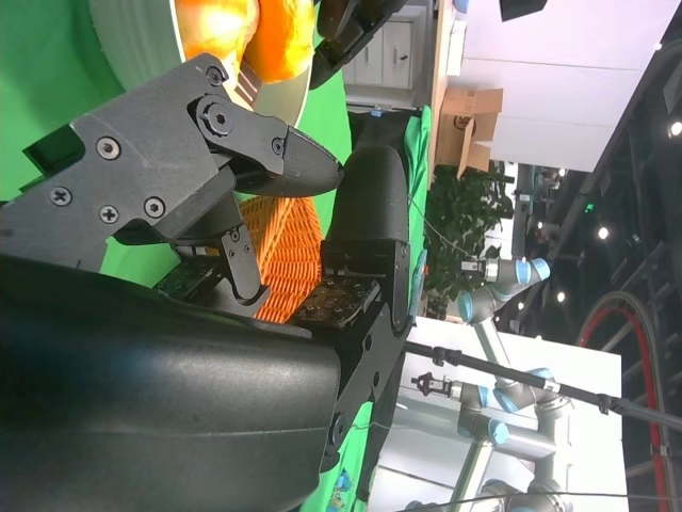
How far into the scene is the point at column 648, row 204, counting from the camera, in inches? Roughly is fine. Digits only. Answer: 167
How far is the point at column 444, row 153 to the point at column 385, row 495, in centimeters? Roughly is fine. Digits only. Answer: 176
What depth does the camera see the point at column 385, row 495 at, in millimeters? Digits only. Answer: 1722
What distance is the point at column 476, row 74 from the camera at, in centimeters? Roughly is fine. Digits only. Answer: 222
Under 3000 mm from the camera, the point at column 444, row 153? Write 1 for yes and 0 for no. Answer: 1
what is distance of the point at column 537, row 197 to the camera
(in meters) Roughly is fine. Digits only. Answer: 5.49
